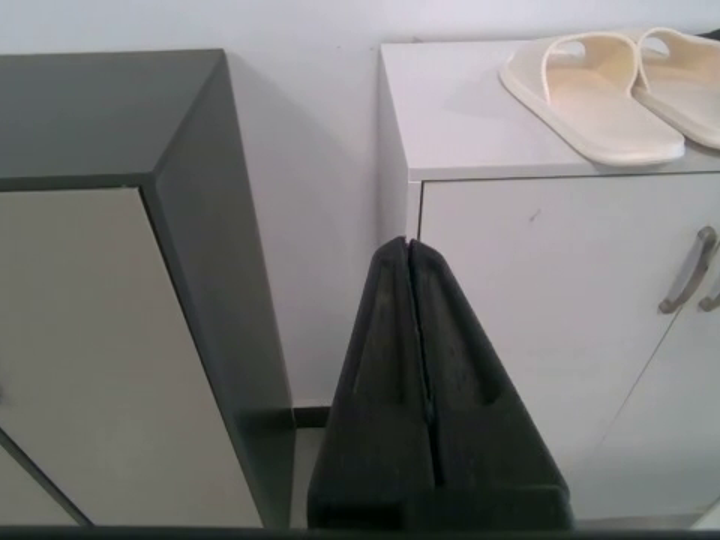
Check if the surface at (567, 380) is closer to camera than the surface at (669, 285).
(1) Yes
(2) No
2
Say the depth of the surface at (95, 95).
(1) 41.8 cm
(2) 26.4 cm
1
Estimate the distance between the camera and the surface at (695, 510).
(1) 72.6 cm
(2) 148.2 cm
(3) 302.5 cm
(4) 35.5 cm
1
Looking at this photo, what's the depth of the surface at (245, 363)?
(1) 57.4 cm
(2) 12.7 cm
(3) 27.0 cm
1
